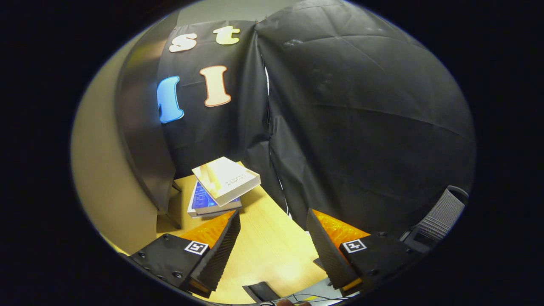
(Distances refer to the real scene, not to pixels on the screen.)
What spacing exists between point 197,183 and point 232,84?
2.264 ft

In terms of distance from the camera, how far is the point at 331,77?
0.43m

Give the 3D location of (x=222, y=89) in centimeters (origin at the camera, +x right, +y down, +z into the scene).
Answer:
(-30.5, -46.3, 68.6)

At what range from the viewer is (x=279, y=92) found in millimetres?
746

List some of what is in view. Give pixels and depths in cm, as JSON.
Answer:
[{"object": "wooden table", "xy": [263, 254], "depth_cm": 25.8}]

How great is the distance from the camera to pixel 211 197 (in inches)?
15.32

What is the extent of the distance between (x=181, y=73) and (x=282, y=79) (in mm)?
596

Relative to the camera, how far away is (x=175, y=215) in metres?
0.36

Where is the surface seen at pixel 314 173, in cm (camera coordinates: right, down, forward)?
(23.4, 10.8, 72.5)

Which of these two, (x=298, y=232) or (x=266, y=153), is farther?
(x=266, y=153)

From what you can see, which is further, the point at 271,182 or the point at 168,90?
the point at 271,182

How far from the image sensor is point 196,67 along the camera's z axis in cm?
52.3

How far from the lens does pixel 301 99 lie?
24.51 inches

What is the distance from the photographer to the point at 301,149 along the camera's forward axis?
2.504 feet

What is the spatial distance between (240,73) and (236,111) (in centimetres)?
31.4

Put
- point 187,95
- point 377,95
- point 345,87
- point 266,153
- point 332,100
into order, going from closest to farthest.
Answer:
point 377,95, point 345,87, point 332,100, point 187,95, point 266,153

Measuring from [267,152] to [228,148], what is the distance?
257 mm

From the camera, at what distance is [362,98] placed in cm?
36.9
